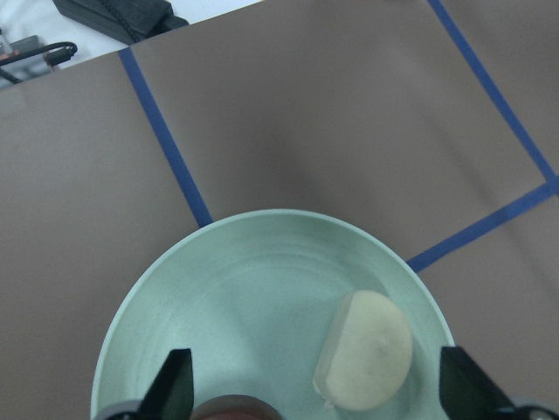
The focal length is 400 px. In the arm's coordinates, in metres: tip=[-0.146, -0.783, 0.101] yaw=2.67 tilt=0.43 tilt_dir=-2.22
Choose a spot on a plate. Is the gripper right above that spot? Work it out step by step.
Plate: at (247, 292)
Spot straight below the gripper: (291, 353)
Offset right in the image ≈ -0.027 m
Offset up in the image ≈ 0.036 m
Image right, in the arm's axes = (cos(yaw), sin(yaw)) = (cos(2.67), sin(2.67)) = (-0.891, 0.454)
Image up, in the arm's axes = (-sin(yaw), cos(yaw)) = (-0.454, -0.891)
Move = offset right × image right + offset up × image up = -0.027 × (-0.891, 0.454) + 0.036 × (-0.454, -0.891) = (0.008, -0.044) m
New position = tip + move = (-0.146, -0.783) + (0.008, -0.044) = (-0.138, -0.827) m
Distance to move = √(0.008² + (-0.044)²) = 0.045 m
Lined up (within 0.02 m)? 0.045 ≥ 0.02, so no
